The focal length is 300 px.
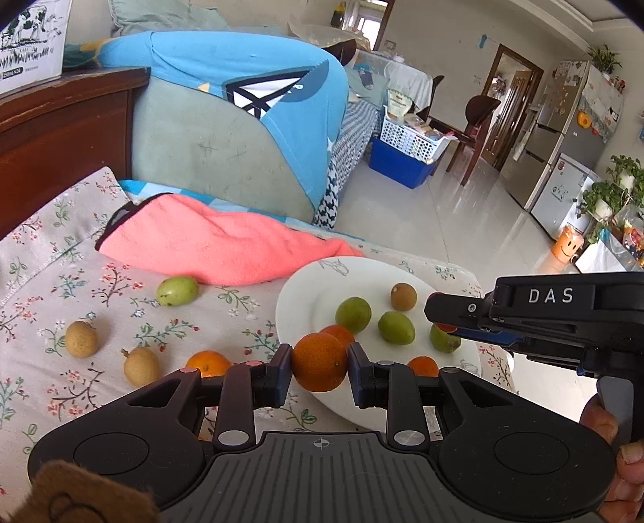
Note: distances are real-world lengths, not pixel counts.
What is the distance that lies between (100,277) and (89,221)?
0.111m

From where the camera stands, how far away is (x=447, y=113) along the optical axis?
373.6cm

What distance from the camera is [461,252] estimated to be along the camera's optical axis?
1239 mm

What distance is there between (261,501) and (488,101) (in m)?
2.631

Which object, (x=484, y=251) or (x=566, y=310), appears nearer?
(x=566, y=310)

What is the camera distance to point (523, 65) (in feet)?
10.312

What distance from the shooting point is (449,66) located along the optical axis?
3332mm

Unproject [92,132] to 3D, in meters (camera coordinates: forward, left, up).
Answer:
(0.274, 0.304, 0.193)

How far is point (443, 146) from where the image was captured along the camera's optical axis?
1.551 meters

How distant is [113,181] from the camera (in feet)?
1.074

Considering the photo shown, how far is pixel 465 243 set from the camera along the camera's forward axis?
4.371ft

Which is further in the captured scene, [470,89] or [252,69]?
[470,89]

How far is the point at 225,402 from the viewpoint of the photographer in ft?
0.244

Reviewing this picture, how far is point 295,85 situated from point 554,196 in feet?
9.185

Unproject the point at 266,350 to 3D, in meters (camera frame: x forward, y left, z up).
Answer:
(0.234, 0.046, -0.057)

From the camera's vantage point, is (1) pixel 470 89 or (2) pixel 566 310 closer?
(2) pixel 566 310

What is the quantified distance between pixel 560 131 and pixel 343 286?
3.081 meters
